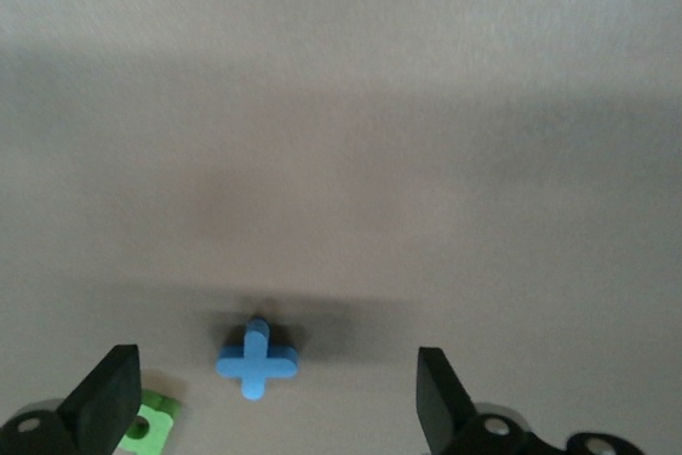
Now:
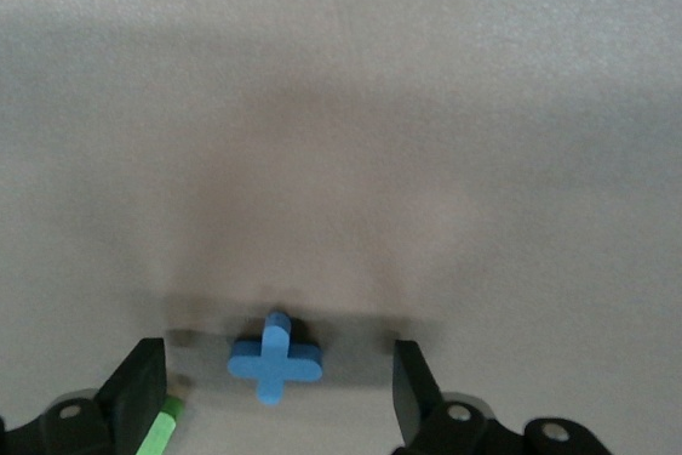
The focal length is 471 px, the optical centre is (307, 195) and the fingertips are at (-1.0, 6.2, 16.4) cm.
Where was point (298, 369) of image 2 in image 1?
[278, 367]
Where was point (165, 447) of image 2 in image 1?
[164, 443]
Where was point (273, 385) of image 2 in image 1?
[255, 382]
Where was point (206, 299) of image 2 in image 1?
[195, 298]
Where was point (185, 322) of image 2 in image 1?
[175, 321]
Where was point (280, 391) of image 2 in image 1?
[262, 387]
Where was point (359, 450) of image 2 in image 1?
[335, 436]
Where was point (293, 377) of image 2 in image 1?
[273, 375]
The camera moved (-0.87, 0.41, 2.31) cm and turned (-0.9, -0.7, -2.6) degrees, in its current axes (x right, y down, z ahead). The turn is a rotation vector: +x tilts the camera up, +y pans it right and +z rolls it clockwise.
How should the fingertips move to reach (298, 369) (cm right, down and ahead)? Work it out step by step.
In image 1: (278, 367)
Lens distortion: small
Corrected for the turn = (278, 367) rotated by (0.9, 0.7, 2.6) degrees = (276, 357)
Parallax in x = 276 - 298 = -22 px
Pixels from centre = 276 - 307 = -31 px
Depth = (focal length · move right - pixels from centre · move ahead) / parallax = (471 · (-0.87) - (-31) · 2.31) / (-22) = (-409.77 - (-71.61)) / (-22) = -338.16 / (-22) = 15.4 cm
Right of the camera = (x - centre x) · depth / focal length = (298 - 307) · 15.4 / 471 = -0.3 cm
Down from the camera = (y - centre y) · depth / focal length = (369 - 195) · 15.4 / 471 = 5.7 cm
From the fingertips = (right, down, depth) - fingertips = (-0.3, 5.7, 15.4) - (-1.0, 6.2, 16.4) = (0.7, -0.5, -1.0) cm
Between the fingers? yes
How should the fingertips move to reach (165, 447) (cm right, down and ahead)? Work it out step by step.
In image 1: (164, 443)
Lens distortion: small
Corrected for the turn = (164, 443) rotated by (0.9, 0.7, 2.6) degrees = (161, 426)
Parallax in y = 426 - 447 = -21 px
Pixels from centre = 426 - 195 = 231 px
Depth = (focal length · move down - pixels from centre · move ahead) / parallax = (471 · 0.41 - 231 · 2.31) / (-21) = (193.11 - 533.61) / (-21) = -340.5 / (-21) = 16.2 cm
Right of the camera = (x - centre x) · depth / focal length = (165 - 307) · 16.2 / 471 = -4.9 cm
Down from the camera = (y - centre y) · depth / focal length = (447 - 195) · 16.2 / 471 = 8.7 cm
From the fingertips = (right, down, depth) - fingertips = (-4.9, 8.7, 16.2) - (-1.0, 6.2, 16.4) = (-3.9, 2.5, -0.2) cm
Between the fingers? no
